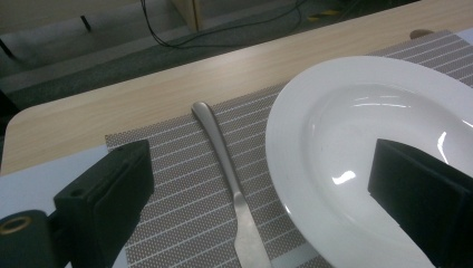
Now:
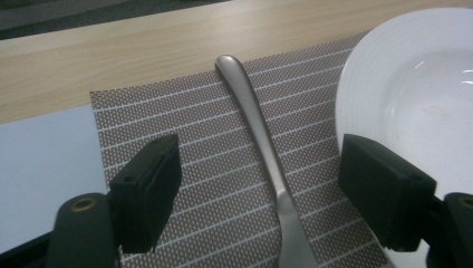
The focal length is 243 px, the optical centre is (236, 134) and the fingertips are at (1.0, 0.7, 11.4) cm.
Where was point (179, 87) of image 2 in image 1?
[166, 127]
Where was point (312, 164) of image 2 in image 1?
[261, 173]
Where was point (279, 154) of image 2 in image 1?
[237, 168]
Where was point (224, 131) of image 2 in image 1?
[198, 155]
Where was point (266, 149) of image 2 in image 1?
[227, 165]
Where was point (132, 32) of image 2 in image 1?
[134, 89]
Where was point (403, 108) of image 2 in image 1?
[325, 128]
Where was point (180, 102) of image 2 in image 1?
[167, 137]
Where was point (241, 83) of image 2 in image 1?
[209, 120]
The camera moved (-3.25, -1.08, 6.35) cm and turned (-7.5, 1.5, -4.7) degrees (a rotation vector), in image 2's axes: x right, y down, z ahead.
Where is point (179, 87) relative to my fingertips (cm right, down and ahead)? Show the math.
Same point in image 1: (166, 127)
Lens distortion: small
Without the rotation = (166, 127) rotated by (7.5, -1.5, 4.7) degrees = (160, 89)
Disparity in x = 160 − 179 = -19 px
Pixels from centre = 160 − 236 = -76 px
Depth = (focal length × move right − pixels from centre × move ahead) ÷ disparity = (243 × (-3.25) − (-76) × 6.35) ÷ (-19) = (-789.75 − (-482.6)) ÷ (-19) = -307.15 ÷ (-19) = 16.2 cm
Right of the camera = (x − centre x) × depth ÷ focal length = (179 − 236) × 16.2 ÷ 243 = -3.8 cm
Down from the camera = (y − centre y) × depth ÷ focal length = (87 − 134) × 16.2 ÷ 243 = -3.1 cm
Offset = (right, down, depth) − fingertips = (-3.8, -3.1, 16.2) − (1.0, 0.7, 11.4) = (-4.8, -3.8, 4.8) cm
Between the fingers? no
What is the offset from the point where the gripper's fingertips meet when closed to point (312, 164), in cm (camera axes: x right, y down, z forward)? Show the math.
Same point in image 1: (261, 173)
Lens distortion: small
Without the rotation = (261, 173) rotated by (7.5, -1.5, 4.7) degrees = (252, 142)
Disparity in x = 252 − 312 = -60 px
Pixels from centre = 252 − 236 = 16 px
Depth = (focal length × move right − pixels from centre × move ahead) ÷ disparity = (243 × (-3.25) − 16 × 6.35) ÷ (-60) = (-789.75 − 101.6) ÷ (-60) = -891.35 ÷ (-60) = 14.9 cm
Right of the camera = (x − centre x) × depth ÷ focal length = (312 − 236) × 14.9 ÷ 243 = 4.7 cm
Down from the camera = (y − centre y) × depth ÷ focal length = (164 − 134) × 14.9 ÷ 243 = 1.8 cm
Offset = (right, down, depth) − fingertips = (4.7, 1.8, 14.9) − (1.0, 0.7, 11.4) = (3.7, 1.1, 3.5) cm
Between the fingers? no
